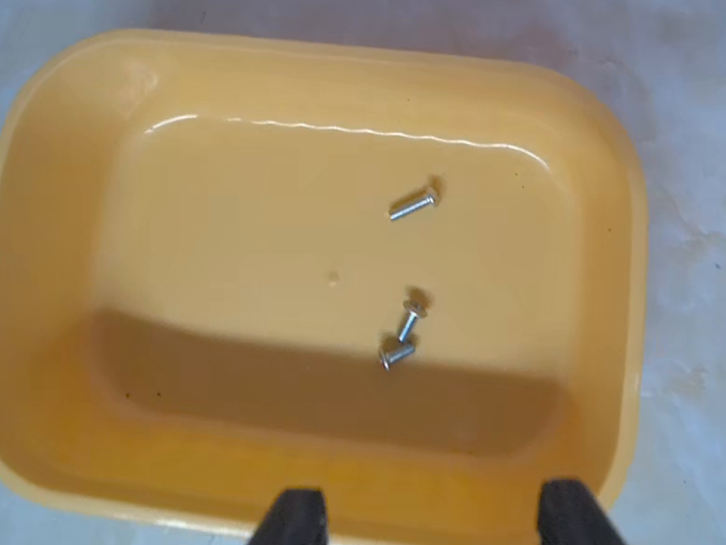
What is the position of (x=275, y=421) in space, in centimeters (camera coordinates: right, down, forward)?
(-3.7, 5.9, 29.5)

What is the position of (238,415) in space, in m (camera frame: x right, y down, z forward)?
(-0.053, 0.057, 0.298)

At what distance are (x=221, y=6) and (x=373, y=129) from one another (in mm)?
101

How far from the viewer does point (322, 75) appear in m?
0.247

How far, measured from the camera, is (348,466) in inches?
11.06

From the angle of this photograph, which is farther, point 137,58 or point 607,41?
point 607,41

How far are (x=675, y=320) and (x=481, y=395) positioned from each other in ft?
0.300

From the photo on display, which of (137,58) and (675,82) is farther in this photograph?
(675,82)

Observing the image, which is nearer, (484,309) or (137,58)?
(137,58)

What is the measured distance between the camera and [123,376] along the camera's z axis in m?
0.306

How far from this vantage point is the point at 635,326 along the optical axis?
212 mm

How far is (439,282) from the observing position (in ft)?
0.933

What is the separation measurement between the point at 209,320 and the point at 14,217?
8.8 centimetres

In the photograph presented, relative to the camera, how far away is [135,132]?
0.987 feet

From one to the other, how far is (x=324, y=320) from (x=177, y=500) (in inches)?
3.48

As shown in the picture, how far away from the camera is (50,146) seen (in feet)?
0.868

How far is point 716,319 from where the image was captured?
0.269m

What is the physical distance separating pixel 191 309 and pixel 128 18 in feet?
0.465

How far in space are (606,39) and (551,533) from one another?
248mm

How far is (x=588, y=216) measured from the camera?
26.9 centimetres

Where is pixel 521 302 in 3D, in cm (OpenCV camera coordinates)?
(7.2, 1.1, 27.9)
